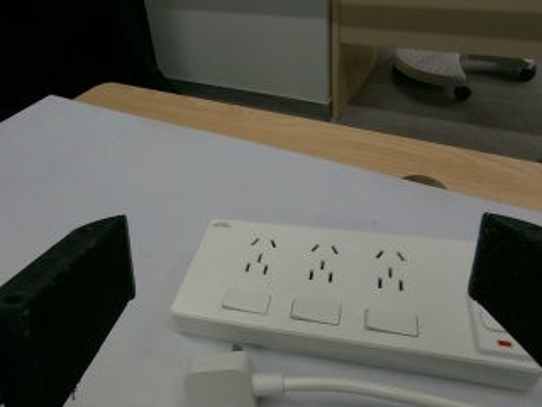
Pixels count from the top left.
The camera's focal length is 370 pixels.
What's the camera depth reading for the white power strip at (351, 297)?

About 228 mm.

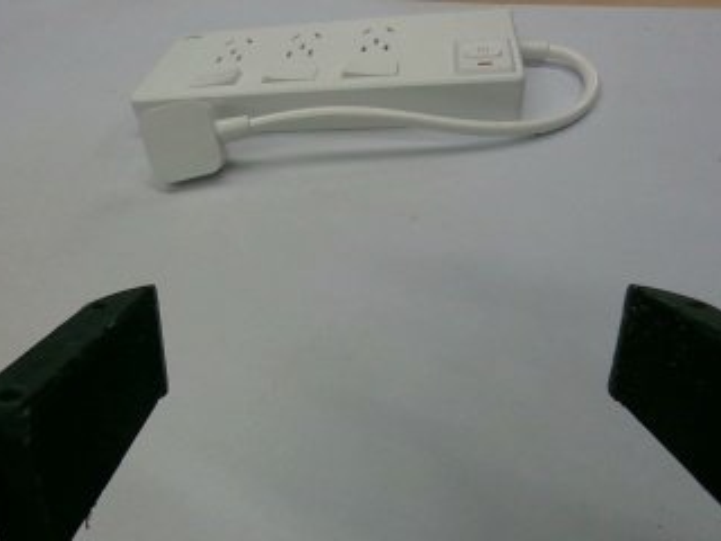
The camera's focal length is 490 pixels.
What's the camera depth reading for the point at (490, 118)?

About 251 mm.

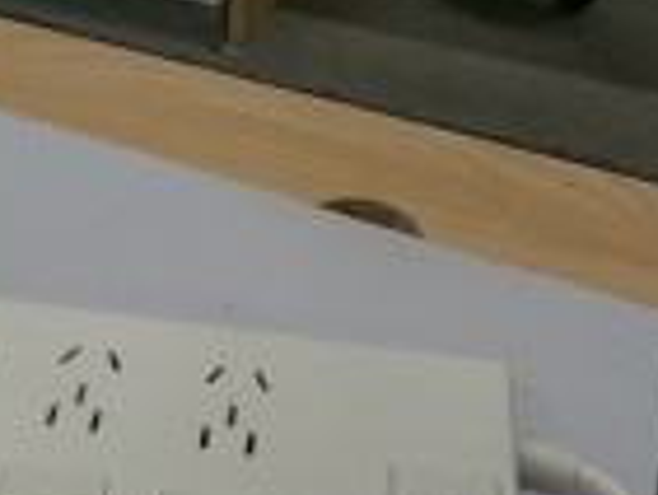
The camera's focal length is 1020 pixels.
What's the camera depth reading for the white plastic three-socket power strip at (147, 455)?

About 273 mm.

